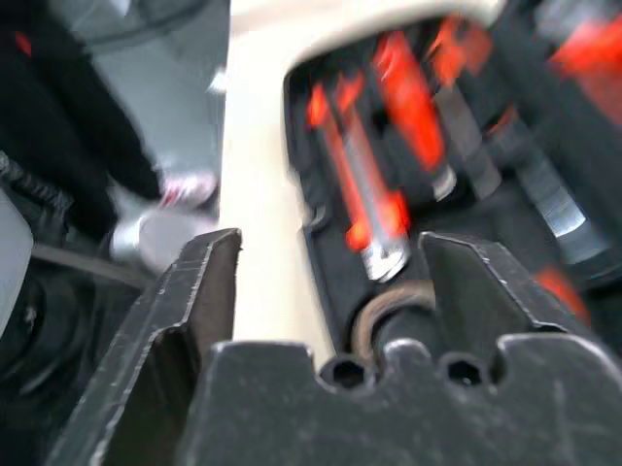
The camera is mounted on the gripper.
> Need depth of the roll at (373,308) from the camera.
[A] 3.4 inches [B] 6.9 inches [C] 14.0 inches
B
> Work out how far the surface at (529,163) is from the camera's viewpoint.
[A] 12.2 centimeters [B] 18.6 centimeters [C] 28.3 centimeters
B
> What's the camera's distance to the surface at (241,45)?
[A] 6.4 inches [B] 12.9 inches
B
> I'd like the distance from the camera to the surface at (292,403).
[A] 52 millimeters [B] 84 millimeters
A
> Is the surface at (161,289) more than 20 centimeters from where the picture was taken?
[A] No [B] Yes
A
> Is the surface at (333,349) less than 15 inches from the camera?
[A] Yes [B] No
A
